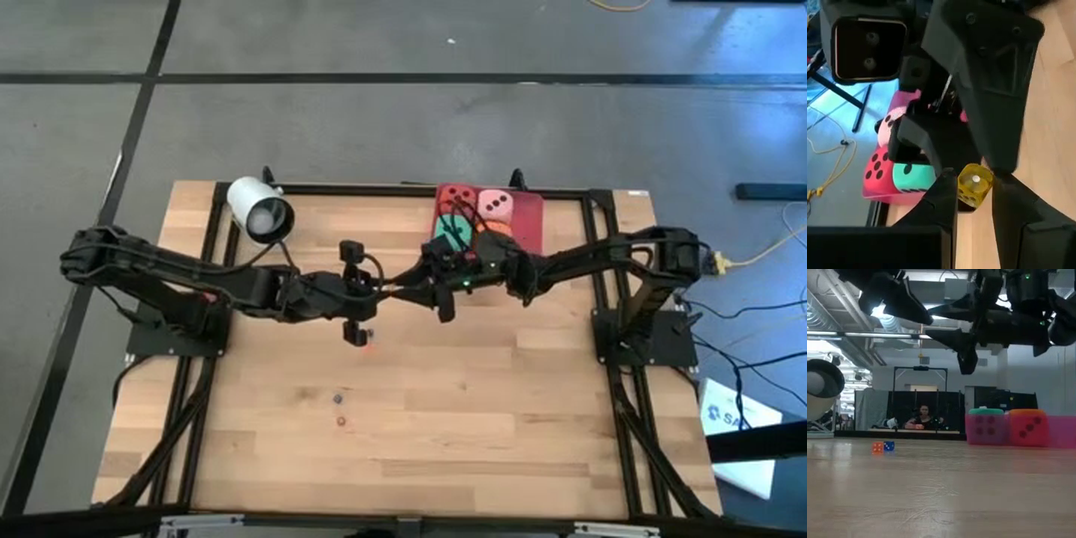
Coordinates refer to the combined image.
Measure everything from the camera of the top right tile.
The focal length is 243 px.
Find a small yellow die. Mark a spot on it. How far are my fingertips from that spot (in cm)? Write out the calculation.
Where the fingertips would meet: pixel (967, 178), depth ≈ 11.0 cm
Small yellow die: pixel (974, 185), depth ≈ 11.3 cm
Ahead = object depth - fingertip depth = 11.3 - 11.0 = 0.3 cm
Right of the fingertips ≈ 0.4 cm
Down from the fingertips ≈ 0.4 cm
Distance = sqrt(ahead^2 + right^2 + down^2) = sqrt(0.3^2 + 0.4^2 + 0.4^2) = 0.6 cm
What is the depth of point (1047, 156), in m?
0.32
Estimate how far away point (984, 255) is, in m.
0.32
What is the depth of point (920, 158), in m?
0.23
